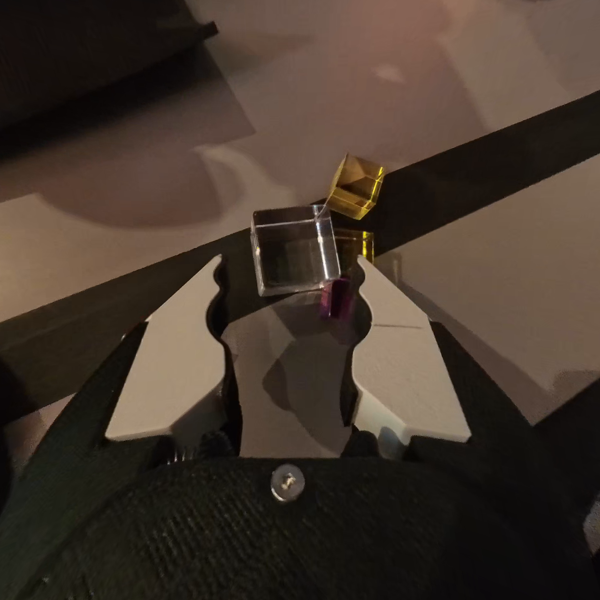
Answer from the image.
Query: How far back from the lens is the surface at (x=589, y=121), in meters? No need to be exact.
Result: about 0.23 m
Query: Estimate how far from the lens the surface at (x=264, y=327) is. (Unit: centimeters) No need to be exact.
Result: about 17 cm
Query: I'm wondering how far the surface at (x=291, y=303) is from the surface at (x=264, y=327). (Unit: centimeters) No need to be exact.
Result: about 2 cm
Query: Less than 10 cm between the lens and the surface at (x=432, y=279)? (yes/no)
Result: no
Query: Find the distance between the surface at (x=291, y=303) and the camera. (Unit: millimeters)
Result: about 173 mm
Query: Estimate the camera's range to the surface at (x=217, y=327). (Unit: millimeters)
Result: about 103 mm
